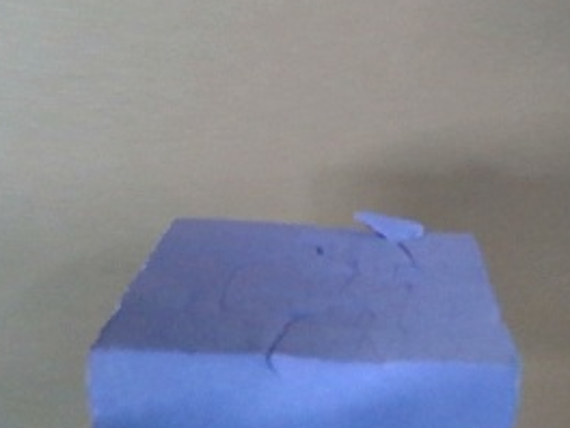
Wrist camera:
Let me know the depth of the purple-blue block at (x=299, y=385). Give it in cm. No need to be exact. Spell it out. -> twelve centimetres
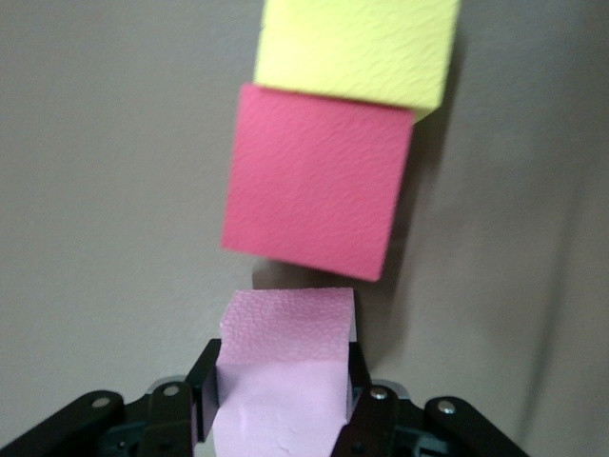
Let me know the depth of the surface at (x=504, y=45). Give it in cm. No need to be exact. Spell it out. -> sixteen centimetres
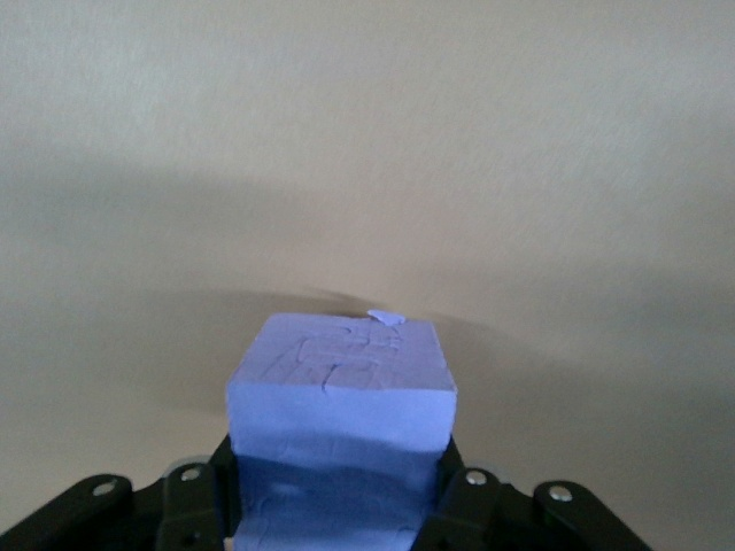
Let me know the depth of the blue-purple cube at (x=340, y=396). Give it in cm. No need to be exact. Spell it out. -> twelve centimetres
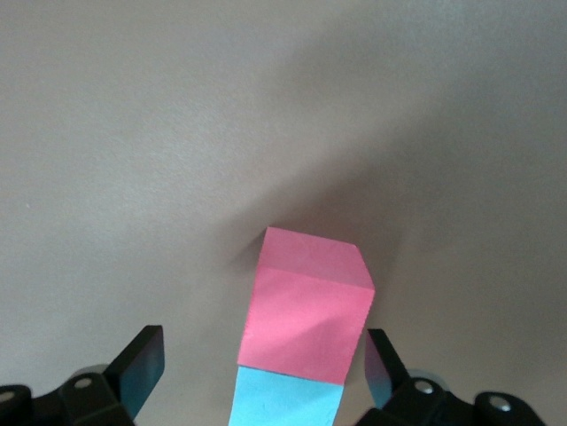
Let me know the depth of the pink cube at (x=306, y=307). Give it in cm. No need to be exact. Spell it out. -> seventeen centimetres
